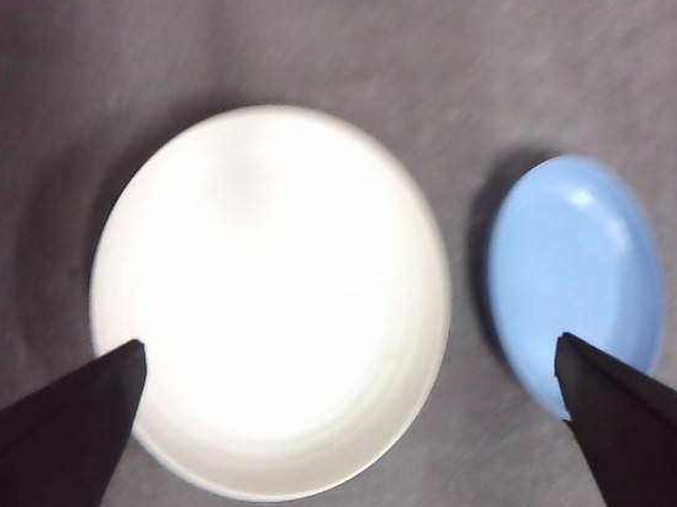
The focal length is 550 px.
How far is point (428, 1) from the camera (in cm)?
41.3
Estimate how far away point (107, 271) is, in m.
0.251
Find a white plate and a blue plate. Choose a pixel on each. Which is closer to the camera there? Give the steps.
White plate: at (271, 297), depth ~ 31.3 cm
Blue plate: at (578, 267), depth ~ 44.8 cm
Comparison: 31.3 < 44.8
Answer: white plate
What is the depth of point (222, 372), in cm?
29.3
